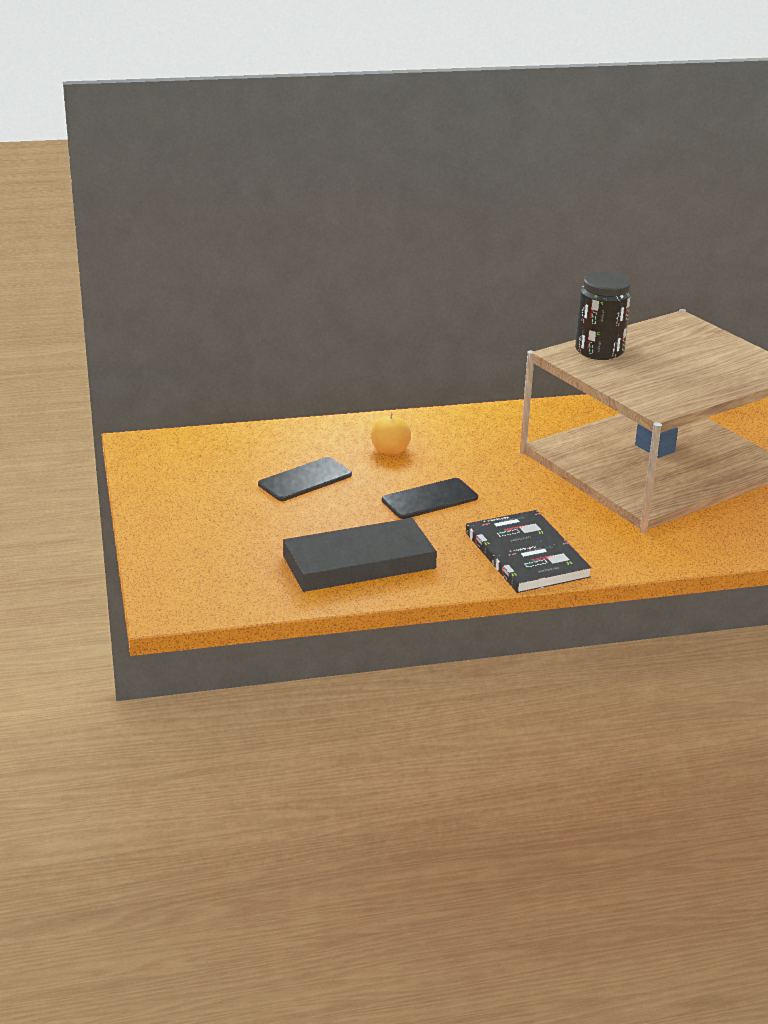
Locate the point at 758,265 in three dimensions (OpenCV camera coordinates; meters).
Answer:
(0.734, -0.483, 2.905)

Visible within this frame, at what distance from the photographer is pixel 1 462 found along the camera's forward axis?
395.7 cm

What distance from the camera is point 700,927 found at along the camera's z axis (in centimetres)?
258.9

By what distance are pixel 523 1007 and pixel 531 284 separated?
1.304m

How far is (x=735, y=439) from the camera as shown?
251.7cm

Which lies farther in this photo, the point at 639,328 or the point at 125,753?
the point at 125,753

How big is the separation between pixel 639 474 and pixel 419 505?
37.3 centimetres

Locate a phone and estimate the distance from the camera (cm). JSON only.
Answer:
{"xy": [429, 498], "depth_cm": 233.8}

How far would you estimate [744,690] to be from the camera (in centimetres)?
317.6

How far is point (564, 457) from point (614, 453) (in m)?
0.087

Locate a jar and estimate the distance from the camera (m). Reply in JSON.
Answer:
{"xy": [603, 315], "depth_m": 2.333}

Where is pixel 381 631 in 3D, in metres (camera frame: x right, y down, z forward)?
(-0.005, 0.254, 3.154)

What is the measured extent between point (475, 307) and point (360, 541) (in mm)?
794

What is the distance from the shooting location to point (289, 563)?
7.104 feet

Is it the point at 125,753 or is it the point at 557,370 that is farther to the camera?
the point at 125,753

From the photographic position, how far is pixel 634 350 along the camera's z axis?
2.414 m

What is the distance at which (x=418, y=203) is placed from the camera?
8.799 ft

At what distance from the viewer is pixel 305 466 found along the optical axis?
2.417 meters

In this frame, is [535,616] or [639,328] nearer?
[639,328]
